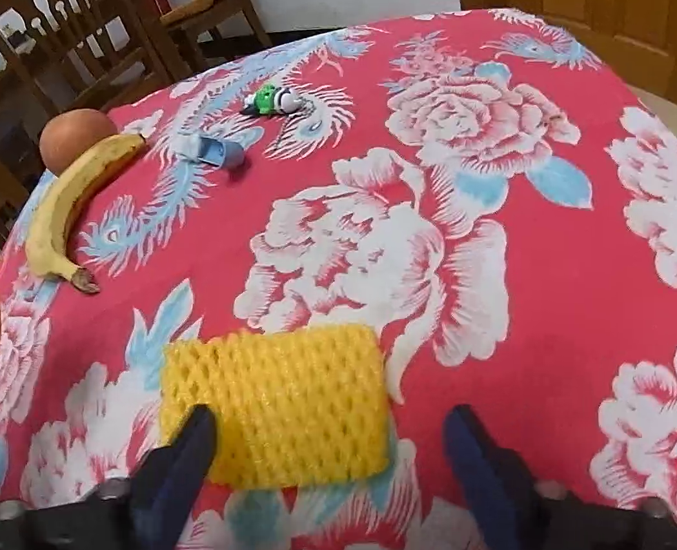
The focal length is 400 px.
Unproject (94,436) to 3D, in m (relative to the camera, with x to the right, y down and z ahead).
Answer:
(-0.115, 0.074, 0.149)

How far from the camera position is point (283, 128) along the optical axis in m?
0.252

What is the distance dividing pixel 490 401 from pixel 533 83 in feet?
0.725

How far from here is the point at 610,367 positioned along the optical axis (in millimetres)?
115

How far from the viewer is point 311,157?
0.224 m

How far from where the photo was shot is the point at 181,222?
0.219 meters

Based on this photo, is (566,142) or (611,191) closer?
(611,191)

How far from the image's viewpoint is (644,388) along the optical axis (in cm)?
10.6

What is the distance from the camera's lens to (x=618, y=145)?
0.176 meters

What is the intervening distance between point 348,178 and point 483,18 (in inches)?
10.97

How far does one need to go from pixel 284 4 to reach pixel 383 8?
0.500m

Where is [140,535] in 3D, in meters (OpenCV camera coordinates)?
(-0.039, 0.050, 0.058)

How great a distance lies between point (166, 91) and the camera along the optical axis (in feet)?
1.246

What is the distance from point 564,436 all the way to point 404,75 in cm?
25.5

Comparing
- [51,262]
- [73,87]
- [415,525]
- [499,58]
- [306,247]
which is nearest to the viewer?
[415,525]

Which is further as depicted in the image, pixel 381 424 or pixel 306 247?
pixel 306 247

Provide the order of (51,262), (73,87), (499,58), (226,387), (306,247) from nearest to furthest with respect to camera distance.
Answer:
1. (226,387)
2. (306,247)
3. (51,262)
4. (499,58)
5. (73,87)

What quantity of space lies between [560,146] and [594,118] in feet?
0.155

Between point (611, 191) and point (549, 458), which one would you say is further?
point (611, 191)

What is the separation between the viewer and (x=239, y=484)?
0.112 m

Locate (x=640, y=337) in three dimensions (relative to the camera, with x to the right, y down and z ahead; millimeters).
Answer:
(115, 21, 117)

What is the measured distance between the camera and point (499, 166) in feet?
0.605

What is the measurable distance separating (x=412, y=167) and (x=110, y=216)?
0.210 m
